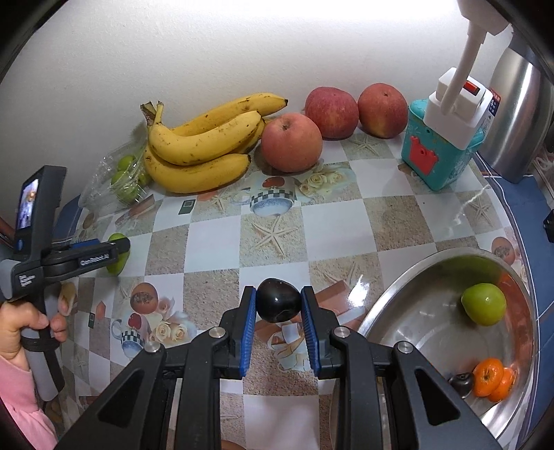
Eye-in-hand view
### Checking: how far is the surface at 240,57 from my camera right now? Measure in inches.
8.9 in, roughly.

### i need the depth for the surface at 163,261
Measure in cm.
23.1 cm or so.

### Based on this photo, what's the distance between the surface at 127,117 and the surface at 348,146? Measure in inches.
About 15.7 in.

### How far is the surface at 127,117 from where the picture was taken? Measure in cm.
It's 28.6 cm away.

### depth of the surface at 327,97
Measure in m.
Its depth is about 0.224 m.

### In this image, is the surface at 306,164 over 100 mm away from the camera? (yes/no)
yes

